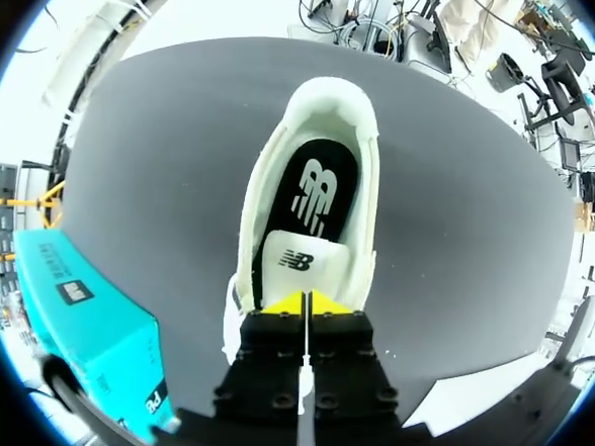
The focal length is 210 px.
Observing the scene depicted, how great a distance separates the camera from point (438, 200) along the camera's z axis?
195 mm

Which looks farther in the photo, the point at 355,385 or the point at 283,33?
the point at 283,33

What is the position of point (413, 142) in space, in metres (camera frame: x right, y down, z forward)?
(0.126, -0.087, 0.195)

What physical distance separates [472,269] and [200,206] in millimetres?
328

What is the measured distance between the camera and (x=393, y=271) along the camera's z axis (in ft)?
0.658

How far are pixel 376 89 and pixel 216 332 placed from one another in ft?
1.118

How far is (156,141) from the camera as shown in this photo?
0.220m

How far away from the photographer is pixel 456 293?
0.636 ft

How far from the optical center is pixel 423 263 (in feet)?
0.648

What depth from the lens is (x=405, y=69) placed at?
19.2cm

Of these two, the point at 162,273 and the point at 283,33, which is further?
the point at 283,33

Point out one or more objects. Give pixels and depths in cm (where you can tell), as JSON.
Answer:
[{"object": "white tongue", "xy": [298, 264]}, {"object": "shoe", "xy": [310, 141]}, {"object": "black insole", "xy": [315, 185], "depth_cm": 15.2}]

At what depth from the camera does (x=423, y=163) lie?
195 mm

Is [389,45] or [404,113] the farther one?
[389,45]

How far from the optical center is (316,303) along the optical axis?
95 mm

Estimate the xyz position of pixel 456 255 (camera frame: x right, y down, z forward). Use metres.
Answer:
(0.183, 0.039, 0.194)

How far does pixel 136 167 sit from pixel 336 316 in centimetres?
29.9

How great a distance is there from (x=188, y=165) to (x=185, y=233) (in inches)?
3.04
